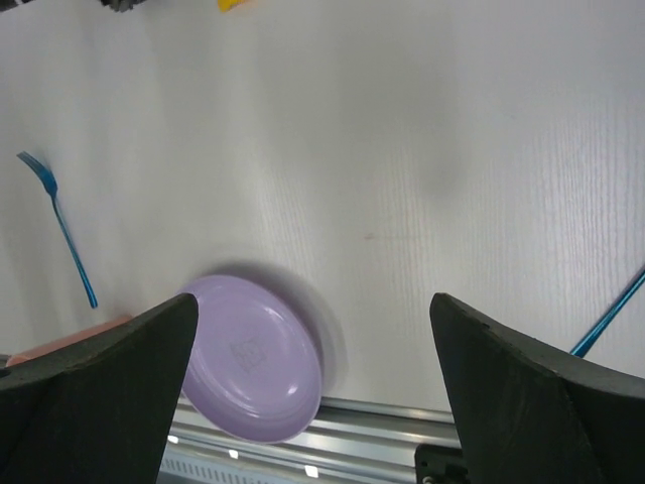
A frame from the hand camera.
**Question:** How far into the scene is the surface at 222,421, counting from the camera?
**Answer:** The surface at 222,421 sits about 45.9 centimeters away.

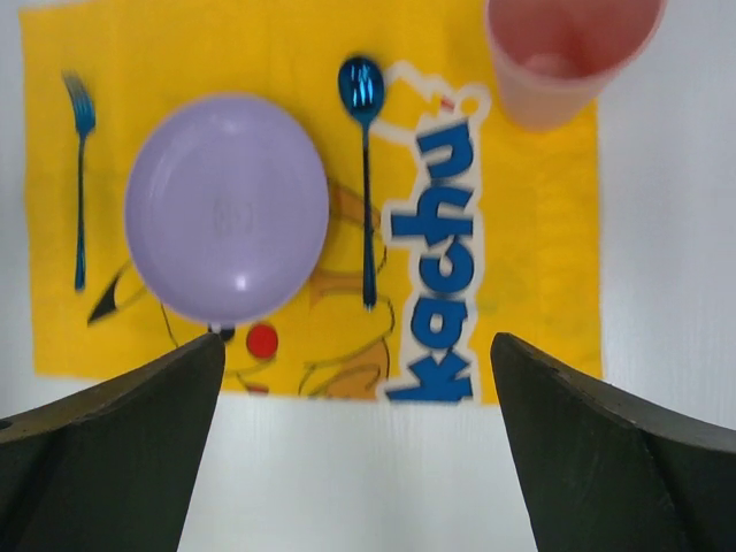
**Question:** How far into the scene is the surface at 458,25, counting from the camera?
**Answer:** The surface at 458,25 sits about 36.3 centimeters away.

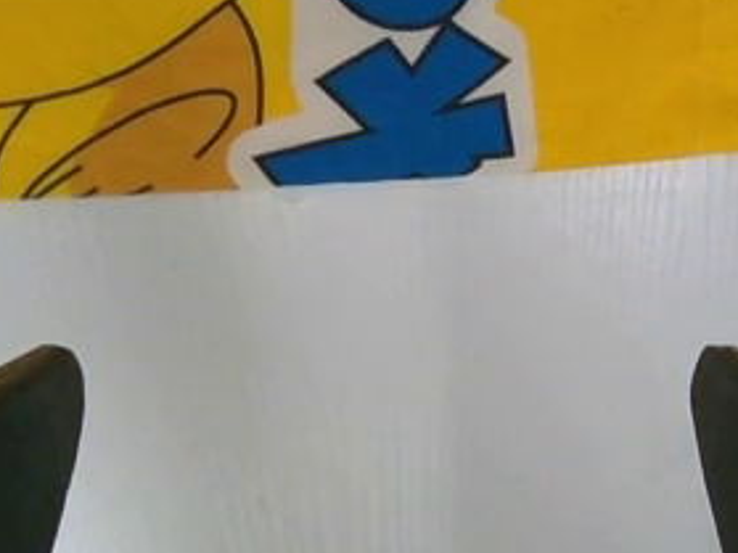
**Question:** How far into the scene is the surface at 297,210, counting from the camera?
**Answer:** The surface at 297,210 sits about 30.7 centimeters away.

